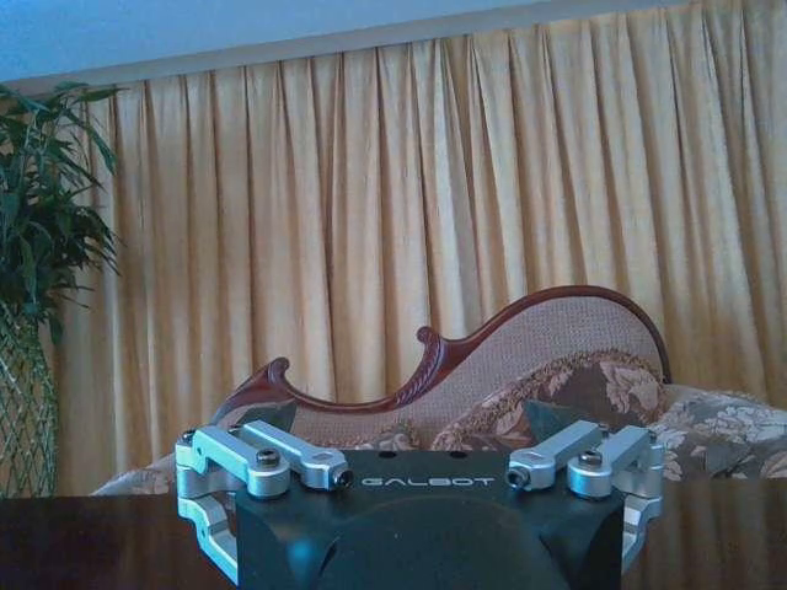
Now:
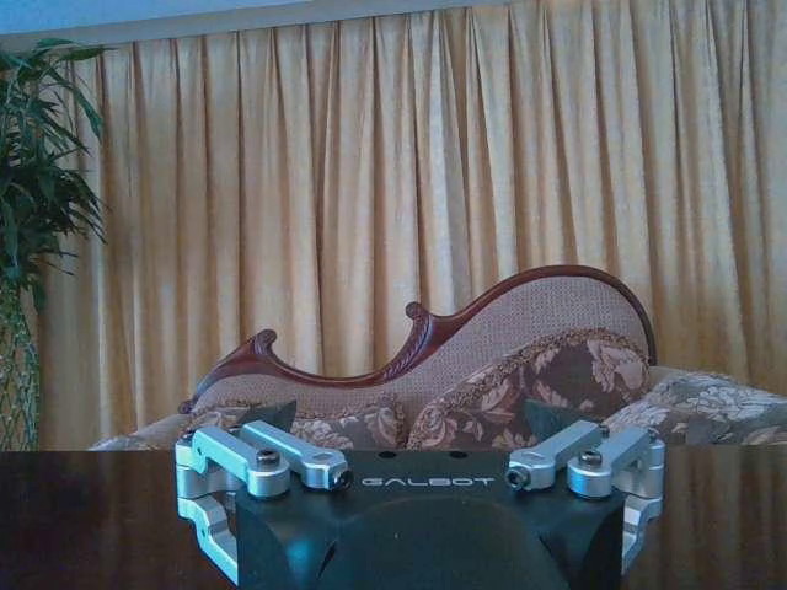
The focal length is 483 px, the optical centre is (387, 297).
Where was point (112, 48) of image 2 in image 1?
[125, 88]
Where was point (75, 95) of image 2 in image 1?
[90, 133]
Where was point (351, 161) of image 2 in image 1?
[358, 187]
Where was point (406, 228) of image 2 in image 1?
[414, 251]
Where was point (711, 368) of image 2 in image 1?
[727, 386]
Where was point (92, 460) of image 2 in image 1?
[118, 506]
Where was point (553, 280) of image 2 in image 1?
[564, 301]
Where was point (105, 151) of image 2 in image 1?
[118, 186]
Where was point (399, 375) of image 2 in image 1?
[412, 400]
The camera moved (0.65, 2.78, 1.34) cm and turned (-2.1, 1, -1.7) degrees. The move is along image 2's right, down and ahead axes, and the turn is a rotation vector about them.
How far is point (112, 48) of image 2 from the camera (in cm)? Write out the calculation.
Same point in image 1: (125, 88)
Lens distortion: small
Corrected for the turn = (125, 88) rotated by (2.1, -1, 1.7) degrees = (116, 56)
Parallax in y = 56 - 48 = 8 px, too small to triangulate
Estimated depth ≈ 242.7 cm
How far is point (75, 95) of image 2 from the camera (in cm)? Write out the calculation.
Same point in image 1: (90, 133)
Lens distortion: small
Corrected for the turn = (90, 133) rotated by (2.1, -1, 1.7) degrees = (79, 102)
Parallax in y = 102 - 95 = 7 px, too small to triangulate
Estimated depth ≈ 197.6 cm
